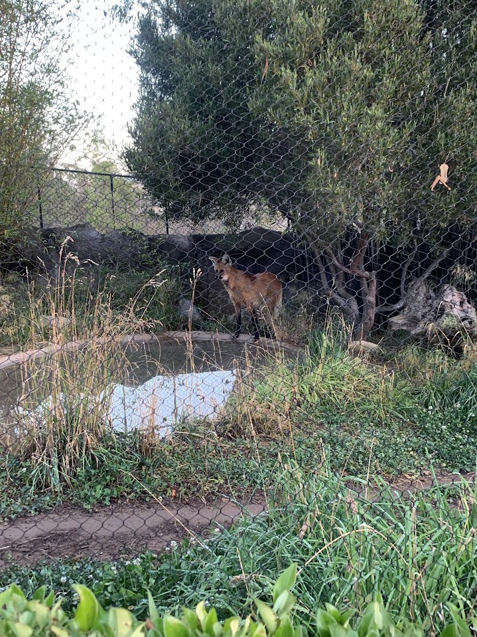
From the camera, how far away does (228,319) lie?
6965 mm

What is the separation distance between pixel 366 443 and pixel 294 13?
3079 mm

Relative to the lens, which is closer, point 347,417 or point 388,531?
point 388,531

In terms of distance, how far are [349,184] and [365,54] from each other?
3.10ft

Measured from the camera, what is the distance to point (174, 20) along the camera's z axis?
4.20 meters

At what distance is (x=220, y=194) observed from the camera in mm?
3902

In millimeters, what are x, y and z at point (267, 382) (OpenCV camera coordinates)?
(202, 442, 3527)

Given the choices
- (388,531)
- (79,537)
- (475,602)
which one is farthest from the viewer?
(79,537)

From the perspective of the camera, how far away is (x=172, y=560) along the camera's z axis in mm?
1982

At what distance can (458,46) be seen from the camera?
3.95 metres

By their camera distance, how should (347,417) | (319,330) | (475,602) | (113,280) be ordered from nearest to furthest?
(475,602), (347,417), (319,330), (113,280)

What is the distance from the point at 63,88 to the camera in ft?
9.98

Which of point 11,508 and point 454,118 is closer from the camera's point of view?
point 11,508

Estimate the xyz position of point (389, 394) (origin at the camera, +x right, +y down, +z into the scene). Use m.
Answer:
(1.08, 0.55, 3.64)

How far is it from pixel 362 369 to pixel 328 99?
1.99m

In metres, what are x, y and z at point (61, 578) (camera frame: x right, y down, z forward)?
(-0.67, 0.99, 1.93)

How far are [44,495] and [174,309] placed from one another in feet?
13.2

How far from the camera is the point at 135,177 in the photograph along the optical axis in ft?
11.5

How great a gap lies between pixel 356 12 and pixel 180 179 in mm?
1788

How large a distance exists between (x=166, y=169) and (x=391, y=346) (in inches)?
102

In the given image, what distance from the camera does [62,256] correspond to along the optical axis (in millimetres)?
5926

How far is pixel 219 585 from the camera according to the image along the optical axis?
1.75 metres

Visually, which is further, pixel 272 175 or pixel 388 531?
pixel 272 175
